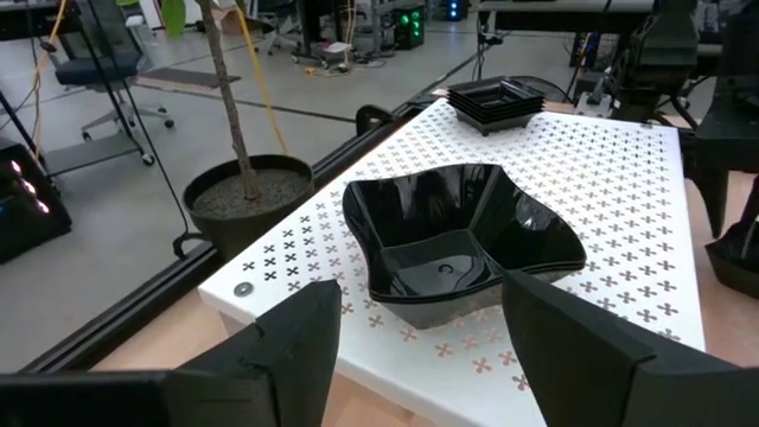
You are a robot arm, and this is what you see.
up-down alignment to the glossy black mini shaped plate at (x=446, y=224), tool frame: Down by 2.4 cm.
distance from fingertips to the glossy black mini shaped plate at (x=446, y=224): 11.5 cm.
